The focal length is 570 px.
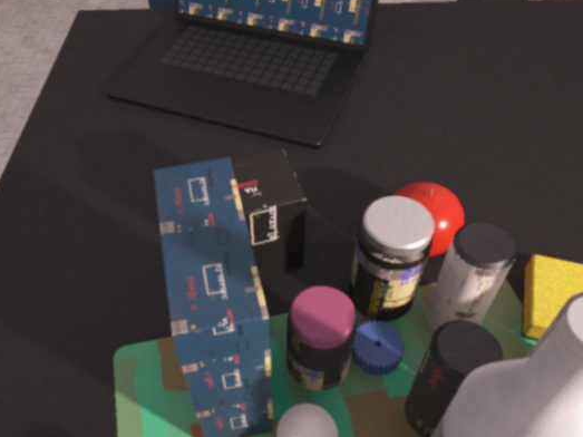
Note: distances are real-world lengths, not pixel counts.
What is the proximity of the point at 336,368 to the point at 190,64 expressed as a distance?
0.569 metres

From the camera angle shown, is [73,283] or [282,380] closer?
[282,380]

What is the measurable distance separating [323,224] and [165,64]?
1.319ft

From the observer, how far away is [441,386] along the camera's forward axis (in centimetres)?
45.2

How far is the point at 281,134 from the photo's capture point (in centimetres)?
78.5

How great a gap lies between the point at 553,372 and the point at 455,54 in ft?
2.396

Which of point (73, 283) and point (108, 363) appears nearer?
point (108, 363)

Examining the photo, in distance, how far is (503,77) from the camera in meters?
0.886

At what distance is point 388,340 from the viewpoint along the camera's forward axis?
0.574m

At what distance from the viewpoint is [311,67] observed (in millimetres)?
884

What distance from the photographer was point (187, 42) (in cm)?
93.0

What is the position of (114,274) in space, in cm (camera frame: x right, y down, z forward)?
(-20.8, 6.6, 64.4)

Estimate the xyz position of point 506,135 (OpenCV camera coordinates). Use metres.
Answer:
(0.289, -0.113, 0.802)

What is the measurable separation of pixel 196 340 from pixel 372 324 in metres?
0.259

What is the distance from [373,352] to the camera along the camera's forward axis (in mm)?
565

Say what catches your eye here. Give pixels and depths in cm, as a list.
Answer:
- gear (377, 348): 56.8 cm
- box (272, 211): 56.2 cm
- jar (390, 256): 52.5 cm

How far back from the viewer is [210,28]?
959 mm
